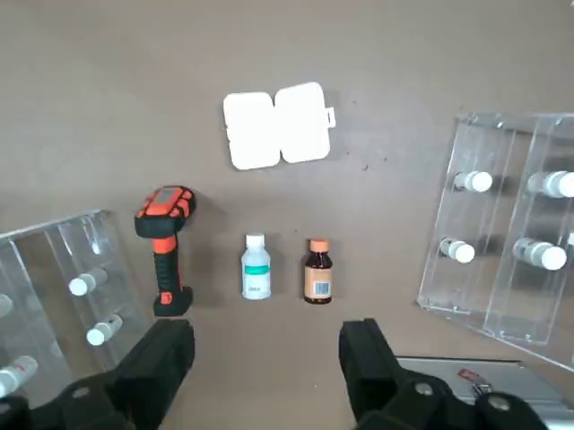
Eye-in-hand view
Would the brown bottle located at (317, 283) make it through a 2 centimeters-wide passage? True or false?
False.
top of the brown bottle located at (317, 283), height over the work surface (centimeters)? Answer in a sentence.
The top of the brown bottle located at (317, 283) is 4 centimeters above the work surface.
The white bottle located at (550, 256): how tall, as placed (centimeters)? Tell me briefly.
The white bottle located at (550, 256) stands 13 centimeters high.
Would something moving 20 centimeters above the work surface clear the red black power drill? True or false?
True.
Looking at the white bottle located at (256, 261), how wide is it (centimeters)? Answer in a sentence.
A gripper closing on the white bottle located at (256, 261) needs an opening of about 4 centimeters.
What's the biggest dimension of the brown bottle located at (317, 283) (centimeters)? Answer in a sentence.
End to end, the brown bottle located at (317, 283) spans about 10 centimeters.
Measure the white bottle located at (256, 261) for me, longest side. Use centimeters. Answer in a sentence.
The object referred to as the white bottle located at (256, 261) is roughly 10 centimeters long.
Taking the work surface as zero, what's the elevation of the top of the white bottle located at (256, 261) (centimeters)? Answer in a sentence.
Measured up from the work surface, the highest point of the white bottle located at (256, 261) is at 4 centimeters.
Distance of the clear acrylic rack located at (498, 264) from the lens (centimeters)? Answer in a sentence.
The camera is separated from the clear acrylic rack located at (498, 264) by 57 centimeters.
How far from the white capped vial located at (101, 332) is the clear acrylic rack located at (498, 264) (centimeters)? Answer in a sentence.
The real-world distance between the clear acrylic rack located at (498, 264) and the white capped vial located at (101, 332) is approximately 65 centimeters.
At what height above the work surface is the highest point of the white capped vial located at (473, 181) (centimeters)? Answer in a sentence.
Measured up from the work surface, the highest point of the white capped vial located at (473, 181) is at 5 centimeters.
